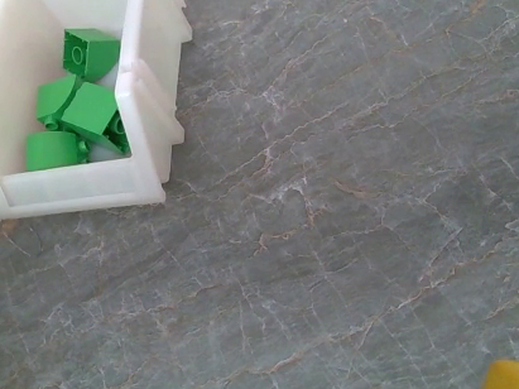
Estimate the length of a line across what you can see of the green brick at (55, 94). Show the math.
True span ≈ 3.5 cm
Edge pixels: (41, 121), (64, 77)
Apparent span = √((64 − 41)² + (121 − 77)²) = 50 px
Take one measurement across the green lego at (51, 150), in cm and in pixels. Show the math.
True span ≈ 3.3 cm
Edge pixels: (27, 150), (78, 150)
Apparent span = 78 − 27 = 51 px
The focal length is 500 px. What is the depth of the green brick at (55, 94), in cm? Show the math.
Distance = focal length × true span ÷ apparent span = 500 × 3.5 ÷ 50 = 35.0 cm
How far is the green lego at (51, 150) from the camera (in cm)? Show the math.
Distance = focal length × true span ÷ apparent span = 500 × 3.3 ÷ 51 = 32.4 cm
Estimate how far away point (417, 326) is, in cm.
24.2
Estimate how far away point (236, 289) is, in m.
0.280
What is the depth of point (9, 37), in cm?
33.1
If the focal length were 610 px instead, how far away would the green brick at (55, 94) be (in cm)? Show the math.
Distance = focal length × true span ÷ apparent span = 610 × 3.5 ÷ 50 = 42.7 cm
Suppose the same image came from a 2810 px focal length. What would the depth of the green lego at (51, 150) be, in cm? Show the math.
Distance = focal length × true span ÷ apparent span = 2810 × 3.3 ÷ 51 = 181.8 cm
